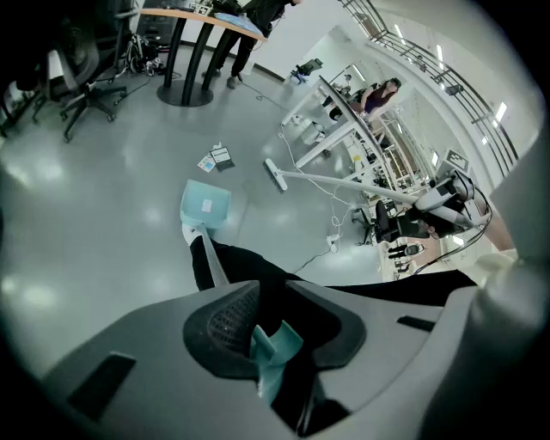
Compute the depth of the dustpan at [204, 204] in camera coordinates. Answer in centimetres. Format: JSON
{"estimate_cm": 67.3}
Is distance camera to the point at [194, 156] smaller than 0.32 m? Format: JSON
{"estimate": false}
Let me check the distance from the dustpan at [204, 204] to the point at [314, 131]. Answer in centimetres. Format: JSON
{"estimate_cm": 170.7}
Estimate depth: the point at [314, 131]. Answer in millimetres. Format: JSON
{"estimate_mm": 1547}
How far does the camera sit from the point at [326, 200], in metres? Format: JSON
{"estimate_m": 1.573}
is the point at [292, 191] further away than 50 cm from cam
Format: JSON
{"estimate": true}
